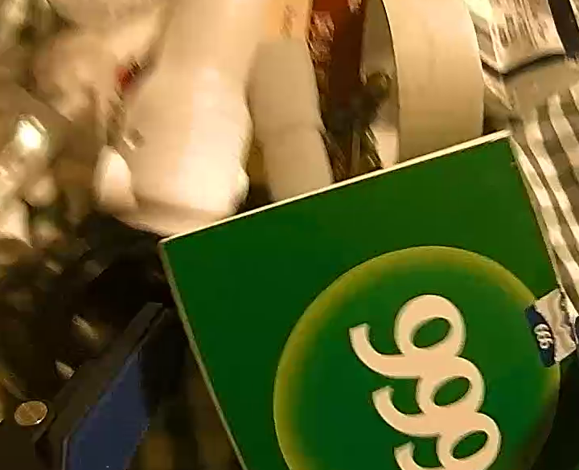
Guess how far the spot at (322, 293) is from the lens.
A) 42 millimetres
B) 90 millimetres
Answer:
B)
how much farther is the spot at (514, 14) compared to the spot at (364, 361)
A) 139 millimetres
B) 259 millimetres
Answer:
A)
Range to the spot at (560, 238)?
A) 355 millimetres
B) 209 millimetres
C) 123 millimetres
D) 72 millimetres
Answer:
B)
